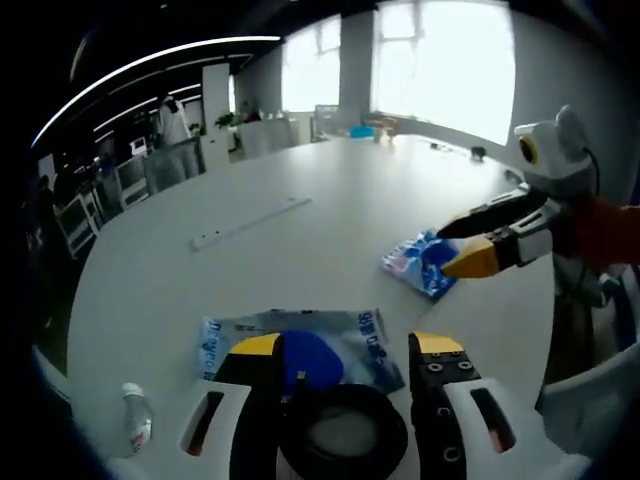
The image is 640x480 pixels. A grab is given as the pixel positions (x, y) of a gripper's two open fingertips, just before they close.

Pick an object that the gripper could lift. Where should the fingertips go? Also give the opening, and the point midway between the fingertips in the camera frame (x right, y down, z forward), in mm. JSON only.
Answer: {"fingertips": [[275, 375], [329, 399]], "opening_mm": 57, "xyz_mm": [-37, 129, 162]}

